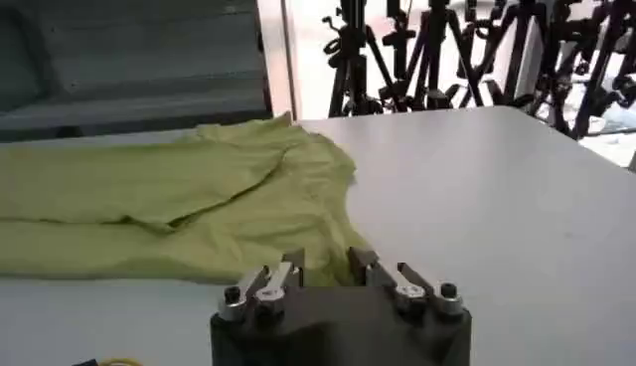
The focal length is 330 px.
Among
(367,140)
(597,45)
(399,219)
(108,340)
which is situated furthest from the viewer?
(597,45)

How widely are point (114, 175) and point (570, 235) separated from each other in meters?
0.47

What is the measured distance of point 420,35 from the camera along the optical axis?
1.02m

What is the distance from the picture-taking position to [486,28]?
1125 millimetres

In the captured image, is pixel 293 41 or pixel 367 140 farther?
pixel 293 41

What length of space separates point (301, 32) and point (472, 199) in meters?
1.14

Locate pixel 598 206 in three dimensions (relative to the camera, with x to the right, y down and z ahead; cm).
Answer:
(23.3, 1.4, 27.4)

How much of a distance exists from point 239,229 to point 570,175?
0.32 metres

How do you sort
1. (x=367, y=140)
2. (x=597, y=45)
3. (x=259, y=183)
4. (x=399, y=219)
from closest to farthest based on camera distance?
(x=399, y=219)
(x=259, y=183)
(x=367, y=140)
(x=597, y=45)

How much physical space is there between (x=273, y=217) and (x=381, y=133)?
0.735 feet

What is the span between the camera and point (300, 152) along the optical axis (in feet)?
1.36

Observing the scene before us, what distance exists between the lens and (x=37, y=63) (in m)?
1.22

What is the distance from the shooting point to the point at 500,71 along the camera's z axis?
120.3cm

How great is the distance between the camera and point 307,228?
277mm

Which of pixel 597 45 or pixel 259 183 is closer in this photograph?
pixel 259 183

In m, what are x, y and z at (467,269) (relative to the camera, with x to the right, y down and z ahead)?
(0.100, 0.054, 0.225)

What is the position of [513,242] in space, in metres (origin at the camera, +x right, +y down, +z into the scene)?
(0.143, 0.039, 0.244)

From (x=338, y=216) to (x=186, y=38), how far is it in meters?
1.20

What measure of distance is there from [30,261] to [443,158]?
0.40m

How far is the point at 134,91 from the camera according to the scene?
1.15 meters

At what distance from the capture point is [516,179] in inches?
12.67

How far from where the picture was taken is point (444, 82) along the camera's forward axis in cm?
121.2
